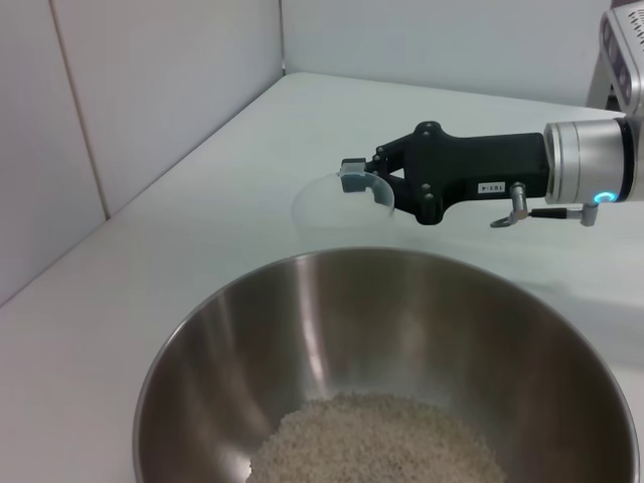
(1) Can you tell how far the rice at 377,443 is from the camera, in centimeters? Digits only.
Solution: 36.4
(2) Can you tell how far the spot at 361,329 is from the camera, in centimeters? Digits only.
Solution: 39.1
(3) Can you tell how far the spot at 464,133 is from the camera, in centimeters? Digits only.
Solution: 68.9
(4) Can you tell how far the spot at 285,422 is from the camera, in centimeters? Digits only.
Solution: 37.2
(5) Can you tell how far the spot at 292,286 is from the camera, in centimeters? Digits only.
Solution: 37.3
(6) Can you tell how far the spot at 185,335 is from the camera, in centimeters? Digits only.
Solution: 31.9
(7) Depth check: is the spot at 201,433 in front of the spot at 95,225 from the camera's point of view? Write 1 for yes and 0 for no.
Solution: 1
